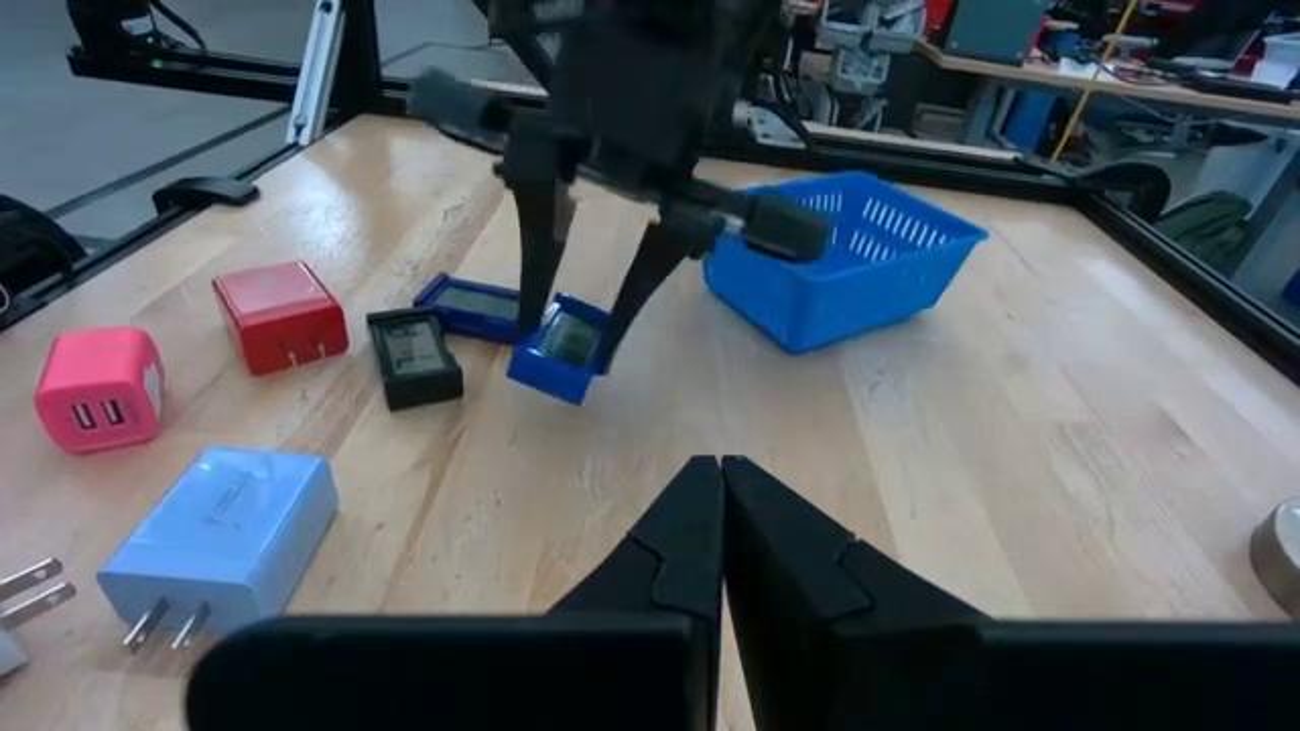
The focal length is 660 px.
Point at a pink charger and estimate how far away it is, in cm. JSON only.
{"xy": [102, 376], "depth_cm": 24.5}
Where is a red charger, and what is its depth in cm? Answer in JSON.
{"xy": [281, 311], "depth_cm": 30.3}
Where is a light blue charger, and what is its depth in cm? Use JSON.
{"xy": [200, 575], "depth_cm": 18.9}
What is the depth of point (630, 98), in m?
0.22
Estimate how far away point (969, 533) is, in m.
0.28
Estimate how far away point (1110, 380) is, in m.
0.39
